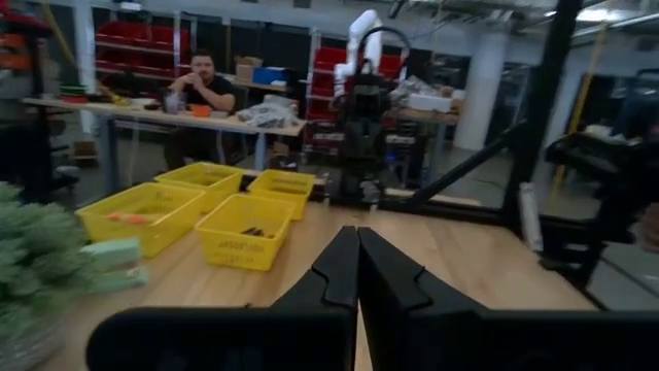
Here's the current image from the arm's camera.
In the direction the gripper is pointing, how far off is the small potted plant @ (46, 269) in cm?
approx. 12.0 cm
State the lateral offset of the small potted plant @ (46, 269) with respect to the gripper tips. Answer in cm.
23.0 cm to the left
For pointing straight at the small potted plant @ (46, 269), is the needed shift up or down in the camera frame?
down
